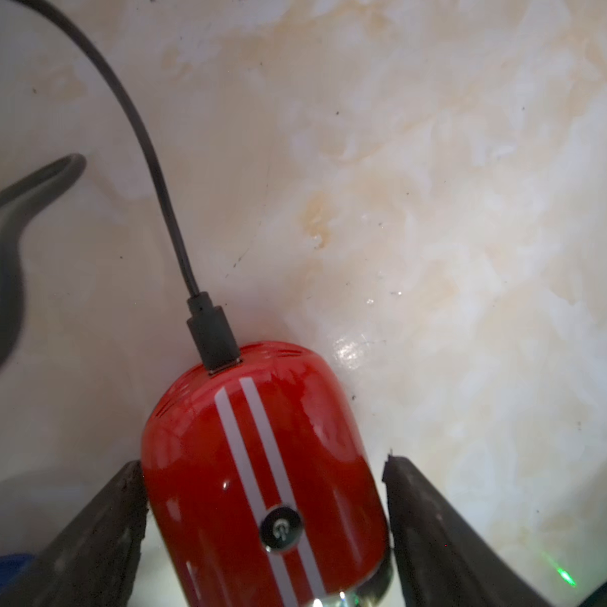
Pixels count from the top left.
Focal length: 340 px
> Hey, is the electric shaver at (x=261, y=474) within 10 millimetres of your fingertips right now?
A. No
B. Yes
A
